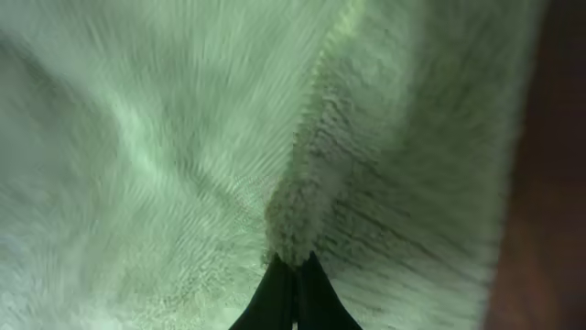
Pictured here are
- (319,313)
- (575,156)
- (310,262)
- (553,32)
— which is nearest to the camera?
(319,313)

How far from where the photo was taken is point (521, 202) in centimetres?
12.9

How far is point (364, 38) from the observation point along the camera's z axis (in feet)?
0.307

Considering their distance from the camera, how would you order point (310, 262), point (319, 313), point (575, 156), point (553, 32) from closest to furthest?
point (319, 313), point (310, 262), point (553, 32), point (575, 156)

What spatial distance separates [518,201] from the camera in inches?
5.07

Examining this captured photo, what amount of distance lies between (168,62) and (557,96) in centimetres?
14.2

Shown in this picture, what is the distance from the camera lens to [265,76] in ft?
0.317

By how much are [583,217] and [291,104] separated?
14.8 cm

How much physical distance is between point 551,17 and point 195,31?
119 millimetres

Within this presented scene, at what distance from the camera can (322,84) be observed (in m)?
0.096

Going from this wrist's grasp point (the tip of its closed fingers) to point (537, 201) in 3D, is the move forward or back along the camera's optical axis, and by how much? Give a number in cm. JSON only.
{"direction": "forward", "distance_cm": 3.5}

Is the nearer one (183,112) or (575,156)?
(183,112)

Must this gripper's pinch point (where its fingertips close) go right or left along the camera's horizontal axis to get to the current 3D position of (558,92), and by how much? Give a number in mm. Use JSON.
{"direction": "right", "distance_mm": 101}

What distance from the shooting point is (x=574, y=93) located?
0.111m

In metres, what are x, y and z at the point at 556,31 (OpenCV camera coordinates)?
(0.092, -0.046, 0.102)

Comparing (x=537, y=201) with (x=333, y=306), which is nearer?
(x=333, y=306)

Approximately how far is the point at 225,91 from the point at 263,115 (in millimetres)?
15

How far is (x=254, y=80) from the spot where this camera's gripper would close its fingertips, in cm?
6.3

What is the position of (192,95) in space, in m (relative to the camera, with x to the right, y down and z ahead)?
(-0.032, -0.022, 0.098)

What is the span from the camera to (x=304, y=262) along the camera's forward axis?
0.082 meters

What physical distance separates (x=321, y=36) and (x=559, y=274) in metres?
0.168

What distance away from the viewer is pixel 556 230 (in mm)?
138

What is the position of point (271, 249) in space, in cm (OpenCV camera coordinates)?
(-0.7, 3.0, 10.4)

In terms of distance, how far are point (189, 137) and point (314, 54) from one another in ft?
0.164

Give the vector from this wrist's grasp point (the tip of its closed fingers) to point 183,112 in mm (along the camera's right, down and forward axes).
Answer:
(-36, -52, 5)

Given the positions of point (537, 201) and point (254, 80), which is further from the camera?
point (537, 201)

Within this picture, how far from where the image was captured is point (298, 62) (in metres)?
0.095
